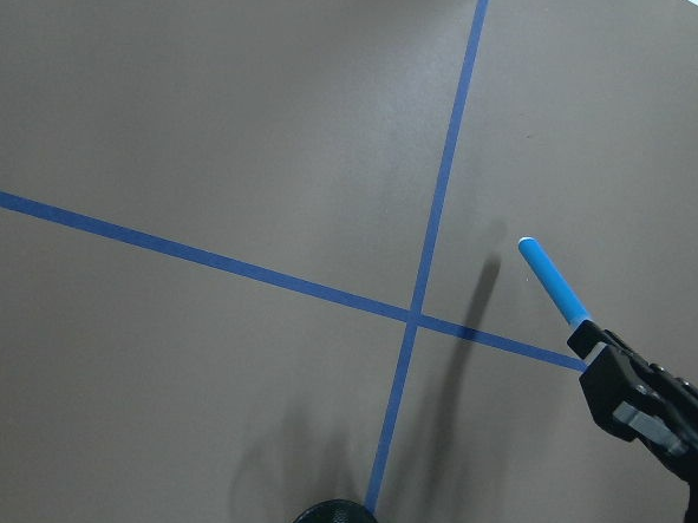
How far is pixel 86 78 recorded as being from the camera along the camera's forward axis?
38.3 centimetres

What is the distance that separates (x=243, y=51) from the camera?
420mm

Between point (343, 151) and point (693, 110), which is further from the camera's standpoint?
point (693, 110)

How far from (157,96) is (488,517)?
1.390 feet

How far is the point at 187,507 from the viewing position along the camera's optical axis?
382 millimetres

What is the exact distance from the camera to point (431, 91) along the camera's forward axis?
0.470m

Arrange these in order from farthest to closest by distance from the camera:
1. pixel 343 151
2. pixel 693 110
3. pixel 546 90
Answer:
pixel 693 110, pixel 546 90, pixel 343 151

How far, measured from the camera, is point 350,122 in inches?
17.47

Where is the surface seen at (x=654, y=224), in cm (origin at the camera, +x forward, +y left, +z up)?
(53.6, -29.7, 3.6)

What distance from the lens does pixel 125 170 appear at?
1.267 feet

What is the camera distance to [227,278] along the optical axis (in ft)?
1.321

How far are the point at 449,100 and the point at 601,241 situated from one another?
19.5cm

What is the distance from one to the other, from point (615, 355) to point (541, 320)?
183 millimetres

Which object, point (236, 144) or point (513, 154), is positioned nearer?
point (236, 144)

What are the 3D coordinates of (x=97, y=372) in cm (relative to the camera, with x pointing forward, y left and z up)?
(37.0, 17.1, -7.6)

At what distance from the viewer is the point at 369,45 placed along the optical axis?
0.454 m

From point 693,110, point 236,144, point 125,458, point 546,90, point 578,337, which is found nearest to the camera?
point 578,337

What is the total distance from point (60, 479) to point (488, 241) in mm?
370

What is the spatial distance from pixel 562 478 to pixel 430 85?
36.1 cm

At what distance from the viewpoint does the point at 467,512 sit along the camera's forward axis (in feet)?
1.475

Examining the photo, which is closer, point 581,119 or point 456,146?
point 456,146

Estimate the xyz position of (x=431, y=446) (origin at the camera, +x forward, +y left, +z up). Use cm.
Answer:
(44.4, -6.7, -15.0)

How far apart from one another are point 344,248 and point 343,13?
0.193 metres
